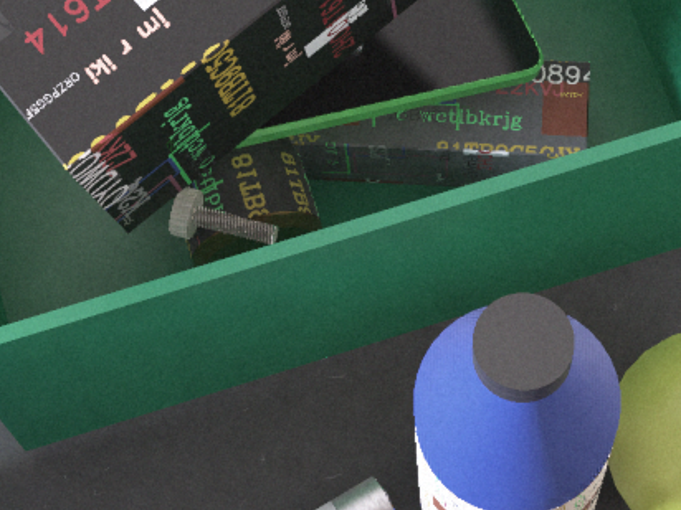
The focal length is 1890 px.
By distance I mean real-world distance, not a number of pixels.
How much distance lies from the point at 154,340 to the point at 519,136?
0.170 m

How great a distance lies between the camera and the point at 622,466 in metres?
0.687

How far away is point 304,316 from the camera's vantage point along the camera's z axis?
71.0 centimetres

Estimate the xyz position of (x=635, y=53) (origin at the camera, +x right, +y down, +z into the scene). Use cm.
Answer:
(12.6, -8.6, 80.0)

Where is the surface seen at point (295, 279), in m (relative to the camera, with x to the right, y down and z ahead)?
(-0.016, 0.009, 0.673)

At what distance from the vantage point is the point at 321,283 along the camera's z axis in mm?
684

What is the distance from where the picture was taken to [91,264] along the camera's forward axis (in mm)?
780

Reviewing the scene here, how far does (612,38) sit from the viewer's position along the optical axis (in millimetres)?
803

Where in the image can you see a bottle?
[513,438]

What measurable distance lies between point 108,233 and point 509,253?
0.174m

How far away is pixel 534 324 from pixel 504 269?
17.8cm

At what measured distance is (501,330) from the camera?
1.816 ft

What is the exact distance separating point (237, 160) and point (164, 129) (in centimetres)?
10.6

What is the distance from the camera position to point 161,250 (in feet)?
2.559

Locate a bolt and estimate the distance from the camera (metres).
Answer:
(215, 220), 0.719 metres

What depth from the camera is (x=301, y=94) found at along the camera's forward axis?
720 mm
